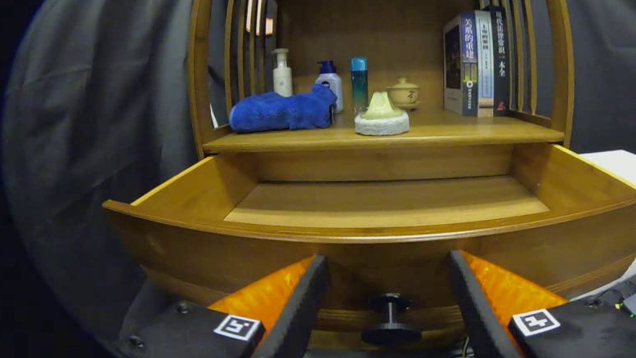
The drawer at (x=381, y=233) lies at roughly 15.1 centimeters from the camera.
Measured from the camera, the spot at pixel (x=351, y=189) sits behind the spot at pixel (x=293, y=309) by 38.0 centimeters.
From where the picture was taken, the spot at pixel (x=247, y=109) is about 42.2 centimeters away.
